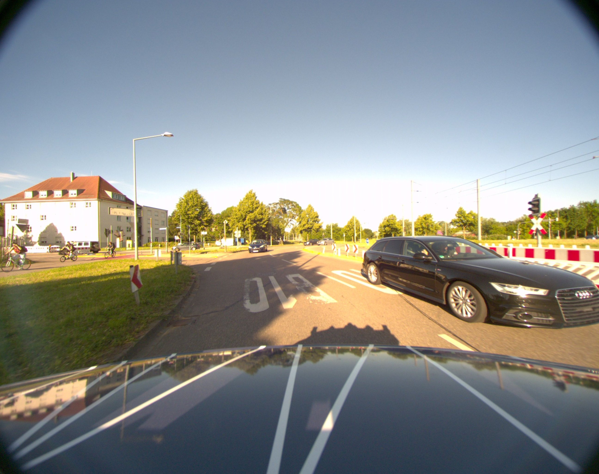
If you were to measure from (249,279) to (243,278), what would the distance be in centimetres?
28

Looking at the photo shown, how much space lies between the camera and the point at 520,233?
67902 millimetres

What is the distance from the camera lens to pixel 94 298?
5819 mm

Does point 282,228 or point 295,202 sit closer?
point 282,228

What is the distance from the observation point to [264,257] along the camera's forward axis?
18.1 meters

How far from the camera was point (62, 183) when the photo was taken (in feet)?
176

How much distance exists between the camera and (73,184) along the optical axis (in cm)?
5313

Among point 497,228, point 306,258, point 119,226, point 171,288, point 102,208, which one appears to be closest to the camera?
point 171,288

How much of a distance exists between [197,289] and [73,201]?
66.2 m

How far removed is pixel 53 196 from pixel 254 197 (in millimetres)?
48725

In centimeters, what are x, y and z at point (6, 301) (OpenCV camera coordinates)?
(-839, 176, 601)

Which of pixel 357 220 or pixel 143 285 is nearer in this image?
pixel 143 285

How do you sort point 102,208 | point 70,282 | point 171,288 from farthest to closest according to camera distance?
point 102,208 → point 70,282 → point 171,288

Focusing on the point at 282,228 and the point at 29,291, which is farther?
the point at 282,228

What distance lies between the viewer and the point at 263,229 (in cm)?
4842

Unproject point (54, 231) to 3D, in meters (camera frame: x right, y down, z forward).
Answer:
(-58.17, -1.90, 49.78)

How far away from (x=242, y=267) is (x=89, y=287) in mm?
6109

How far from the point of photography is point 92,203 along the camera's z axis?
49.0 m

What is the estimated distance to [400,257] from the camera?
5979mm

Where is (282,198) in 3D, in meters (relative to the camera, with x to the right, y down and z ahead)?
(-5.58, -12.17, 62.82)

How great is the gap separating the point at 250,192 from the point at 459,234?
74.2 m

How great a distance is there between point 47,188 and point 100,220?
18461mm

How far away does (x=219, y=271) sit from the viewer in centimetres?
1104
